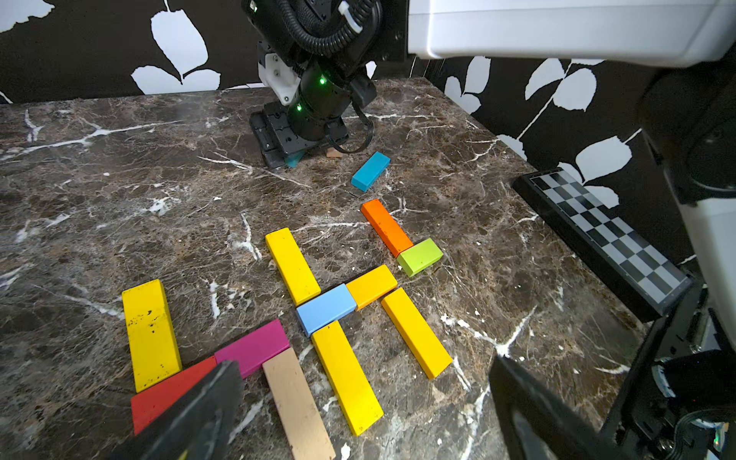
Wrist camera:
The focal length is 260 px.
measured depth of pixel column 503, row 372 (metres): 0.087
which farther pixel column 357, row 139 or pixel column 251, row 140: pixel column 357, row 139
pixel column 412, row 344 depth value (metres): 0.279
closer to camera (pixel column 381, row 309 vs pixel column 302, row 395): pixel column 302, row 395
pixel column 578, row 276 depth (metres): 0.420
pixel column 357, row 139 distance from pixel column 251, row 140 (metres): 0.193
